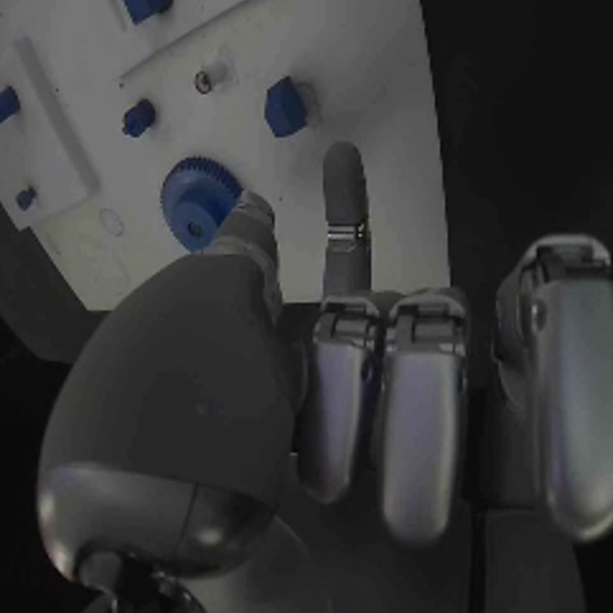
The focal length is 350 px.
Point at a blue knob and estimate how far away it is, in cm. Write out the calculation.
Location: (197, 194)
Edge pixels: (174, 231), (218, 165)
Apparent size = √((218 - 174)² + (231 - 165)²) = 79 px
Real size ≈ 4.3 cm
Depth = focal length · real size / apparent size = 350 · 4.3 / 79 = 19.1 cm
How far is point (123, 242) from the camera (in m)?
0.258
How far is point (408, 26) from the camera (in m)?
0.129
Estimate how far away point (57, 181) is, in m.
0.223
